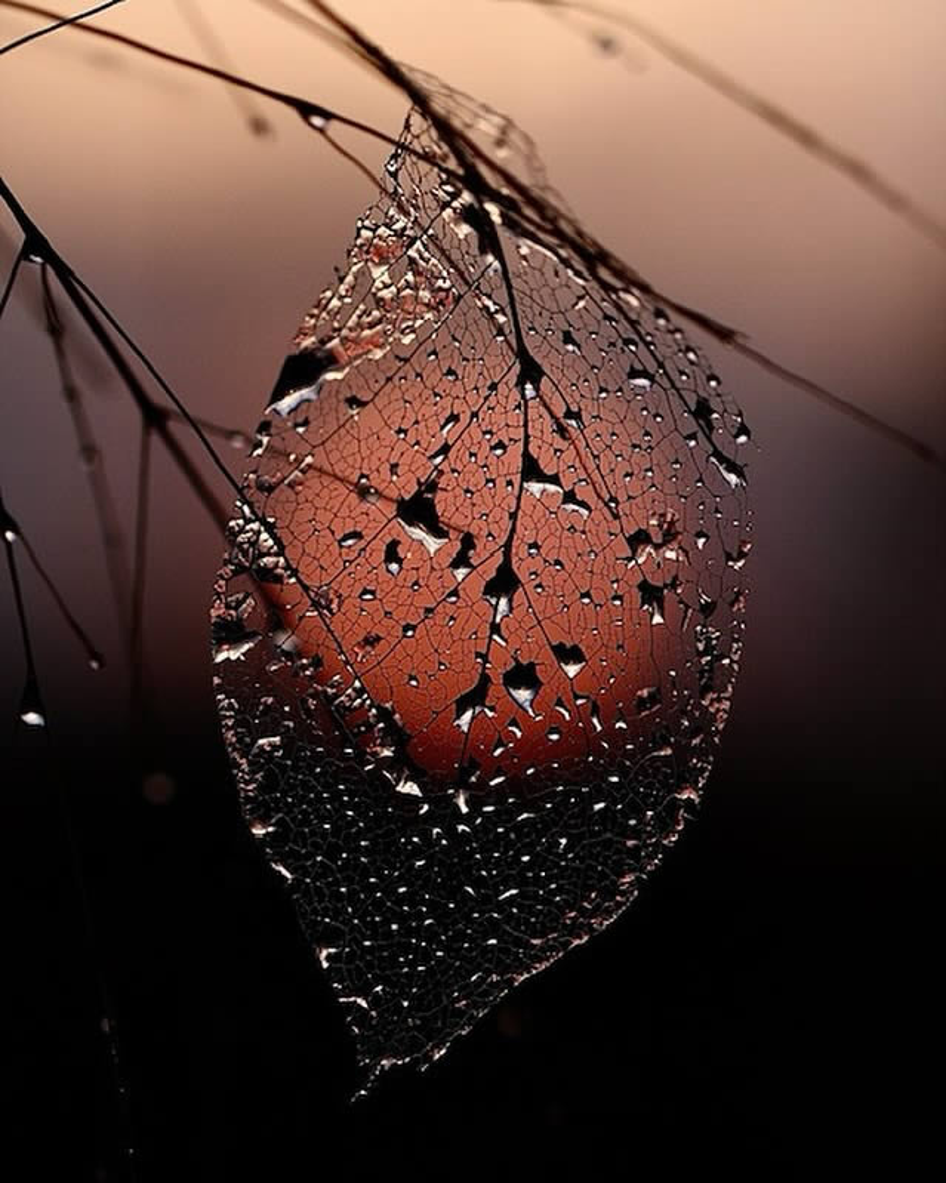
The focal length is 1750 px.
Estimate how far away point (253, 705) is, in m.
0.091
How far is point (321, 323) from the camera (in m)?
0.089
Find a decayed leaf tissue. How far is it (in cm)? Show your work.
Pixel: (480, 594)
Endpoints: (428, 1060), (510, 128)
Size in pixels = √((510 - 428)² + (1060 - 128)²) = 936 px
Real size ≈ 5.0 cm
Depth = focal length × real size / size in pixels = 1750 × 5.0 / 936 = 9.3 cm
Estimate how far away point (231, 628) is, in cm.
8.8
